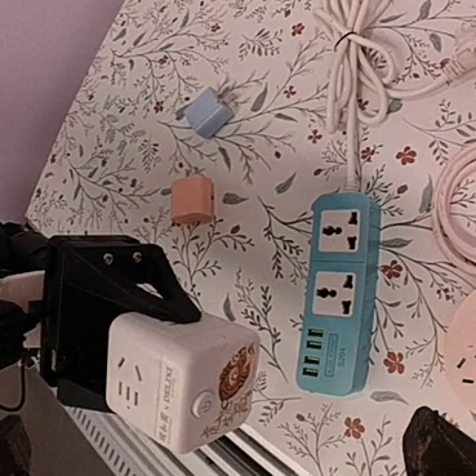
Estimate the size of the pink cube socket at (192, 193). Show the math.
True size ≈ 4.8 cm
Endpoints: (192, 176), (192, 222)
Apparent size = 222 - 176 = 46 px
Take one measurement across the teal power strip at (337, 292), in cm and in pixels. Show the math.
True size ≈ 5.3 cm
Endpoints: (307, 290), (374, 296)
Apparent size = √((374 - 307)² + (296 - 290)²) = 67 px
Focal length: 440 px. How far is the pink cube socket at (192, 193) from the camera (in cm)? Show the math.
Distance from the camera = focal length · true size / apparent size = 440 · 4.8 / 46 = 45.9 cm
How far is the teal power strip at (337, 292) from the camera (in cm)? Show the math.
Distance from the camera = focal length · true size / apparent size = 440 · 5.3 / 67 = 34.8 cm
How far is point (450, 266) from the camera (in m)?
0.30
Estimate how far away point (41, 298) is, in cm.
25.4
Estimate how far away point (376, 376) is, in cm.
31.7
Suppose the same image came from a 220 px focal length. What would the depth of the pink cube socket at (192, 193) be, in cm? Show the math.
Distance from the camera = focal length · true size / apparent size = 220 · 4.8 / 46 = 23.0 cm
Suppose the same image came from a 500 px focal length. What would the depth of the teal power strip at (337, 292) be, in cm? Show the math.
Distance from the camera = focal length · true size / apparent size = 500 · 5.3 / 67 = 39.6 cm
